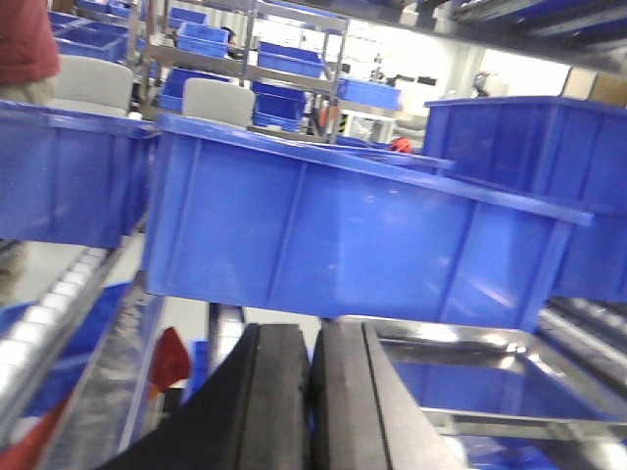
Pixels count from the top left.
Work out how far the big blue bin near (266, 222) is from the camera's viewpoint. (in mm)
I'd say 485 mm.
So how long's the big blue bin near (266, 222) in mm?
Estimated 456 mm.
